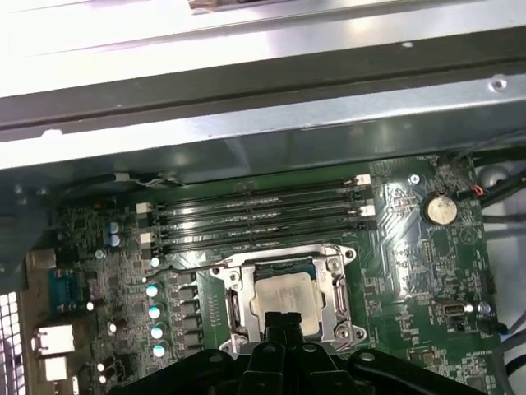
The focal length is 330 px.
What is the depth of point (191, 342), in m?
0.223
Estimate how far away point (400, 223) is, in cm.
22.7
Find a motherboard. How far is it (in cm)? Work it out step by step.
Pixel: (371, 248)
Endpoints: (50, 274), (491, 274)
Size in pixels = 491 - 50 = 441 px
Physical size: about 30.6 cm
Depth = focal length * physical size / size in pixels = 330 * 30.6 / 441 = 22.9 cm
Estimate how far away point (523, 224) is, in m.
0.239
